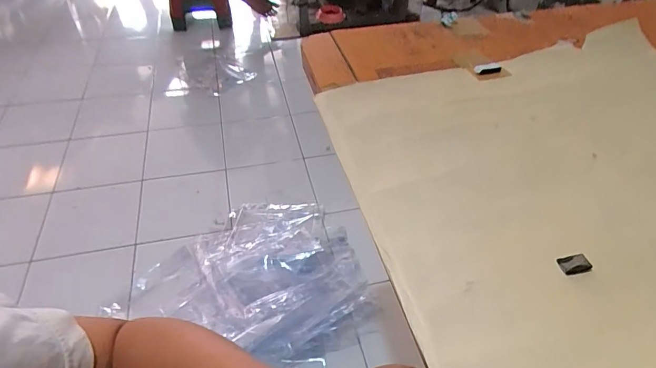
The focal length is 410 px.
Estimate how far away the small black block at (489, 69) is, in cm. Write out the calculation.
Edges: (473, 71), (501, 67)
Real span ~ 3.7 cm
Span in the image = sqrt((501 - 473)**2 + (71 - 67)**2) = 28 px
Distance from the camera = focal length * real span / span in the image = 410 * 3.7 / 28 = 54.2 cm
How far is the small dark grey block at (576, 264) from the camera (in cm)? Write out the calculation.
Edges: (560, 268), (589, 262)
Real span ~ 2.4 cm
Span in the image = sqrt((589 - 560)**2 + (268 - 262)**2) = 30 px
Distance from the camera = focal length * real span / span in the image = 410 * 2.4 / 30 = 32.8 cm
